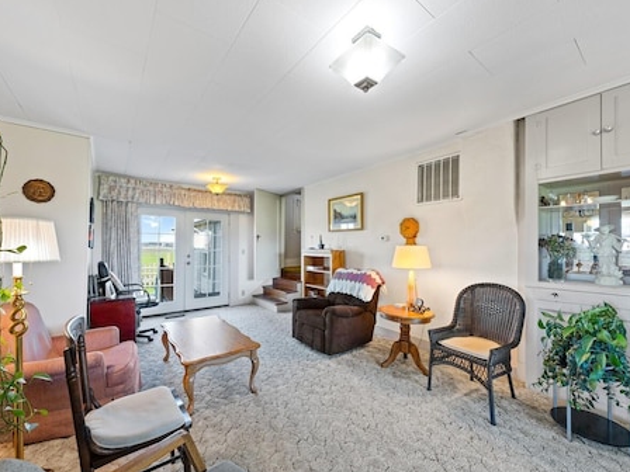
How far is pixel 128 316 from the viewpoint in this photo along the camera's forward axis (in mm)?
3343

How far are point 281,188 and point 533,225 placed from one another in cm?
440

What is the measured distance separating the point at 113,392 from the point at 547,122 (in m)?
4.02

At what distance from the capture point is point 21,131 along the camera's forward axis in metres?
2.73

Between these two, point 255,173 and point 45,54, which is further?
point 255,173

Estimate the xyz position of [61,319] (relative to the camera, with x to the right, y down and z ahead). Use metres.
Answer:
(-2.51, 0.83, 2.84)

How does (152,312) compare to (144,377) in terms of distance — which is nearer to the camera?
(144,377)

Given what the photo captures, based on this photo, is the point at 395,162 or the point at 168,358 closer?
the point at 168,358

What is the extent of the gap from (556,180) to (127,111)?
12.1 feet

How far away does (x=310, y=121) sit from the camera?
2.88 meters

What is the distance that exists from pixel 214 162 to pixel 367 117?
2.36m

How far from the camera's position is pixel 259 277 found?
6.34m

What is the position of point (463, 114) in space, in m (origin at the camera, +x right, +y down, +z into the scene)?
(1.30, -1.07, 2.75)

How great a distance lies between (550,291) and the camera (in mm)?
2520

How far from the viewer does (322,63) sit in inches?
77.0

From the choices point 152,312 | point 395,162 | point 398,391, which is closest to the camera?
point 398,391

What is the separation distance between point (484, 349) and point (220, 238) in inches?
199

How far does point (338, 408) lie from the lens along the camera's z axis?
7.56 ft

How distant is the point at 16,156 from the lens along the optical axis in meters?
2.71

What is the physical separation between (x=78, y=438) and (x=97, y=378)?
90cm

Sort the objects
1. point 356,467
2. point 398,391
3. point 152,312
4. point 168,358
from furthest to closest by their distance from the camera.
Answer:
point 152,312
point 168,358
point 398,391
point 356,467

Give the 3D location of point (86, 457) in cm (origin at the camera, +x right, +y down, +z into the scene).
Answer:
(-99, 96, 122)

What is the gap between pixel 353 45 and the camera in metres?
1.76
